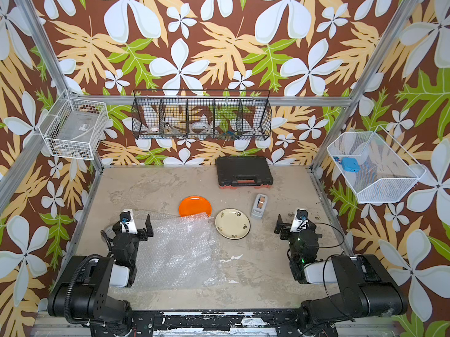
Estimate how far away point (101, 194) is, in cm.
112.1
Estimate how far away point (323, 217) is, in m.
1.040
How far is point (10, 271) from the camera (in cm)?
65.8
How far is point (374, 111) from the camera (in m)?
0.850
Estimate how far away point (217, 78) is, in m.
0.891
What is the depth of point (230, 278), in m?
0.859
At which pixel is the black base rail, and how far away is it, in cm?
(145, 325), 75.2 cm
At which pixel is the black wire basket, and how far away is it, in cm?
(162, 114), 98.2 cm
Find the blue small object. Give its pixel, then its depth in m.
(351, 164), 0.874 m
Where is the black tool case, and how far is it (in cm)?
(233, 172), 117.6 cm
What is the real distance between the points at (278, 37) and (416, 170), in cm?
61.5
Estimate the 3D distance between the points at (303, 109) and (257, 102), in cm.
23.5
